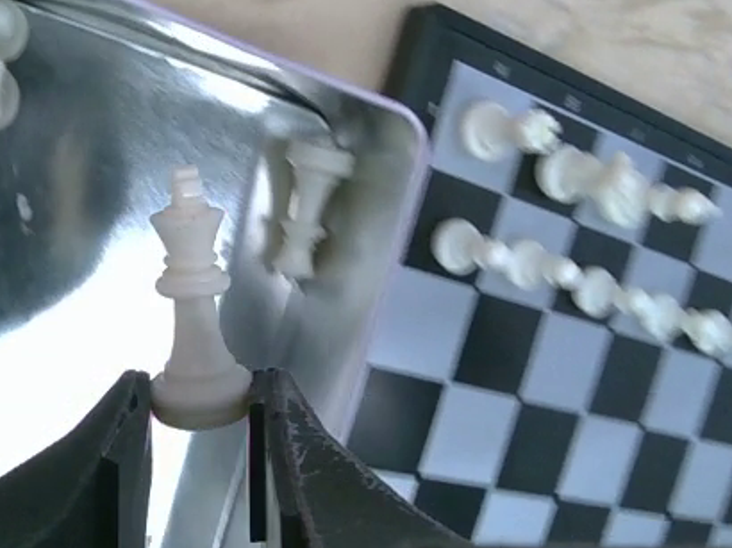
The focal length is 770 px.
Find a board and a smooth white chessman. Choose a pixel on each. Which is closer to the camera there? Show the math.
Board: at (556, 429), depth ≈ 27.0 cm
Smooth white chessman: at (318, 161), depth ≈ 21.6 cm
Depths: 21.6 < 27.0
Closer: smooth white chessman
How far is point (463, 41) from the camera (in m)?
0.232
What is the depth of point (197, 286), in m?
0.131
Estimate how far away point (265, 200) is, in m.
0.228
